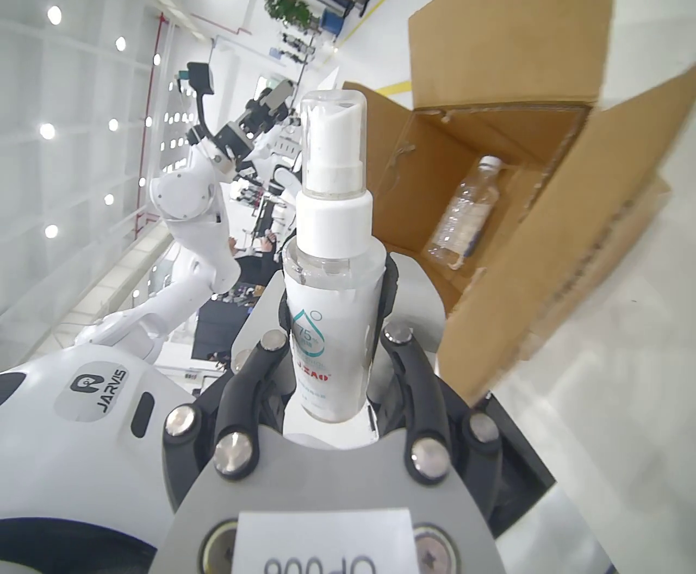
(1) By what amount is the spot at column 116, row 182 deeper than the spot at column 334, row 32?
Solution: 0.80 m
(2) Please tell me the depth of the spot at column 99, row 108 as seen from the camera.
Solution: 4.59 m
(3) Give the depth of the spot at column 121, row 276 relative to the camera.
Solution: 5.92 m
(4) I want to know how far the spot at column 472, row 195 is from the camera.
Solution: 0.42 m
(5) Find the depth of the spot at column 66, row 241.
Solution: 4.66 m
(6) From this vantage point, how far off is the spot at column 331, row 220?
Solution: 0.09 m
